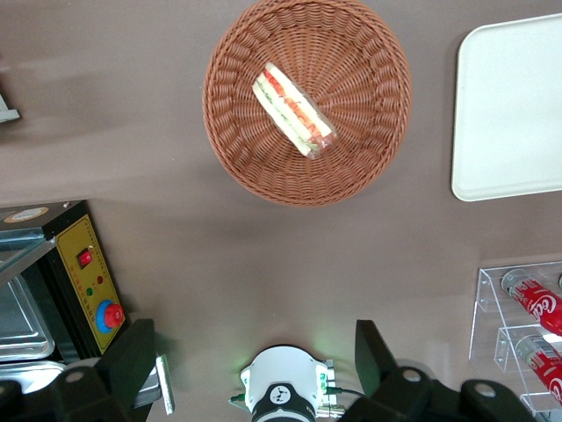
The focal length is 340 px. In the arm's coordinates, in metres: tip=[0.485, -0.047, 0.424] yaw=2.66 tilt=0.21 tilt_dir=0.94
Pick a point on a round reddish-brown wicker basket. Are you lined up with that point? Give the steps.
Round reddish-brown wicker basket: pixel (332, 46)
Going straight down, the gripper lands at: (281, 155)
Offset right in the picture ≈ 0.076 m
Offset up in the picture ≈ 0.157 m
Picture right, in the arm's axes = (cos(yaw), sin(yaw)) = (cos(2.66), sin(2.66)) = (-0.886, 0.463)
Picture up, in the arm's axes = (-sin(yaw), cos(yaw)) = (-0.463, -0.886)
Move = offset right * picture right + offset up * picture up = 0.076 * (-0.886, 0.463) + 0.157 * (-0.463, -0.886) = (-0.140, -0.104) m
New position = tip + move = (0.485, -0.047) + (-0.140, -0.104) = (0.345, -0.151) m
Distance to move = sqrt((-0.140)^2 + (-0.104)^2) = 0.174 m
Lined up (within 0.02 m)? 0.174 >= 0.02, so no
